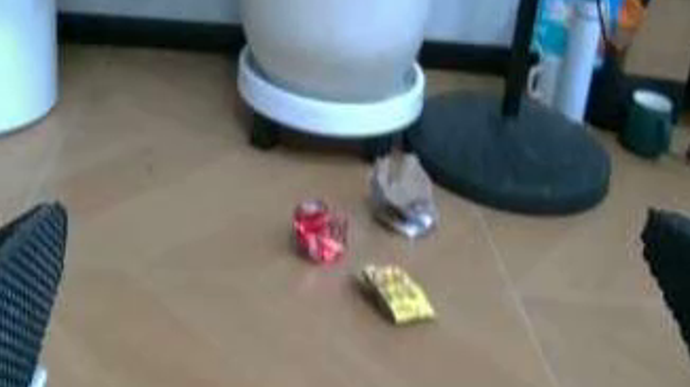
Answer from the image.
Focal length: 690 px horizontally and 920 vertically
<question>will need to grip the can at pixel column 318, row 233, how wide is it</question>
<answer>8.9 centimetres</answer>
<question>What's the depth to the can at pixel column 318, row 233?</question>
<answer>109.5 centimetres</answer>
